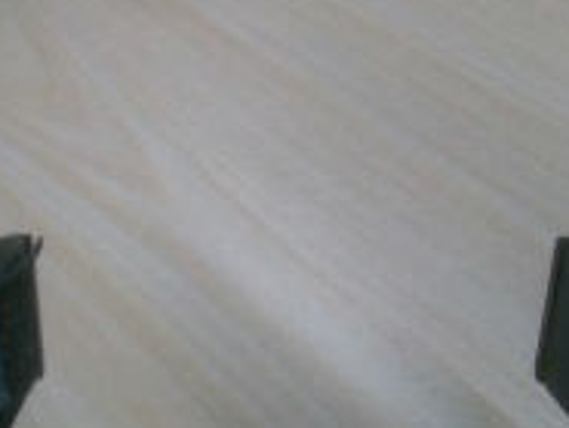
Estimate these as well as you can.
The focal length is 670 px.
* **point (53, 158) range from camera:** 169 millimetres
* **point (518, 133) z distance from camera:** 158 millimetres
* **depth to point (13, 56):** 189 millimetres
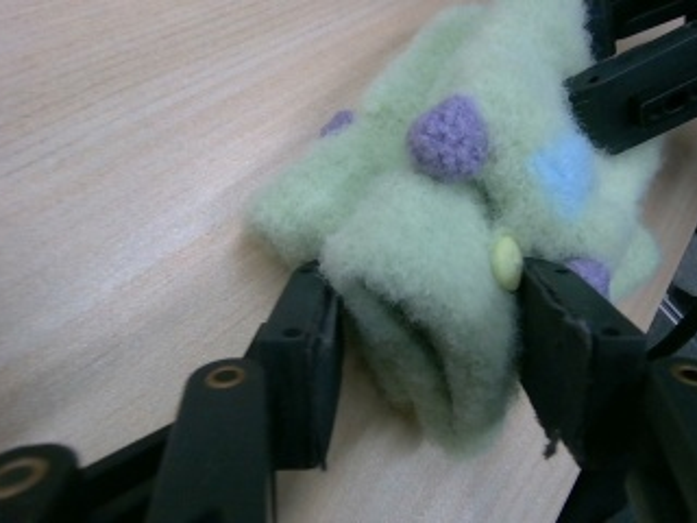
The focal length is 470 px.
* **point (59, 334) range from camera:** 91 millimetres
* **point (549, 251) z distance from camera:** 91 millimetres
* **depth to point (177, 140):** 114 millimetres
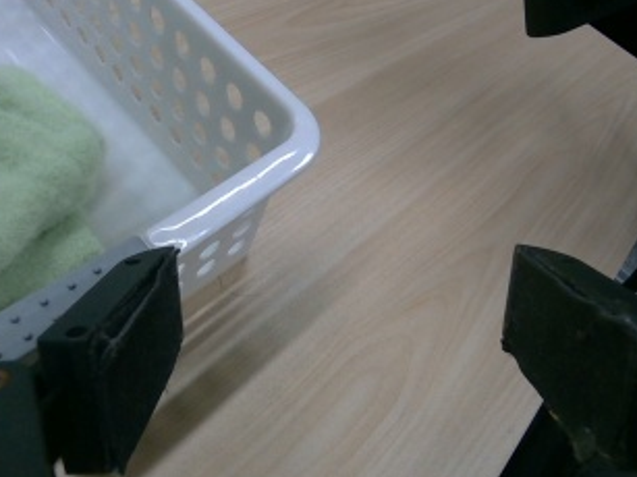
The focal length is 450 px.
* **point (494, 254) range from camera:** 244 millimetres
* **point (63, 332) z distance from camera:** 61 millimetres
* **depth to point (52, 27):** 231 millimetres
